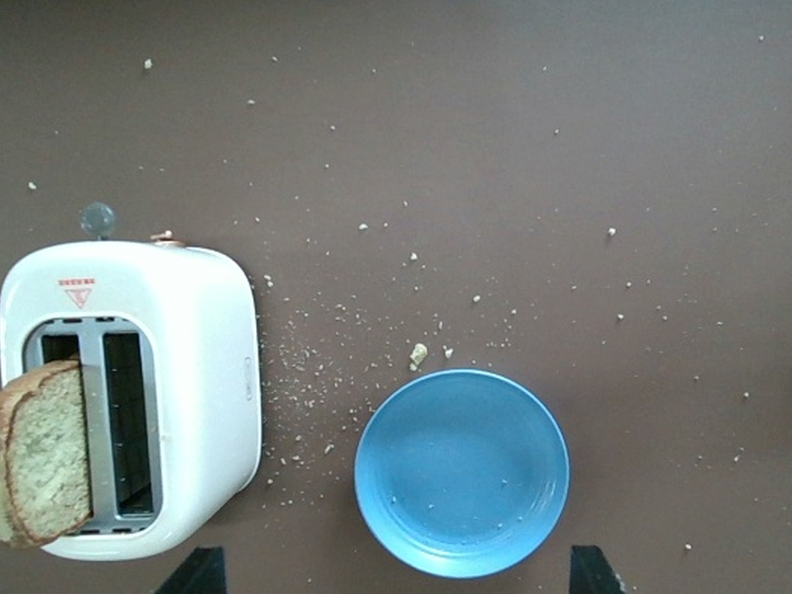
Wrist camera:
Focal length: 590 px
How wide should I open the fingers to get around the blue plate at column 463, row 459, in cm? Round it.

20 centimetres

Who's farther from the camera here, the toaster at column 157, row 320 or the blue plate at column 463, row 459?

the blue plate

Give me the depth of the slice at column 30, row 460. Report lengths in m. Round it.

0.35 metres

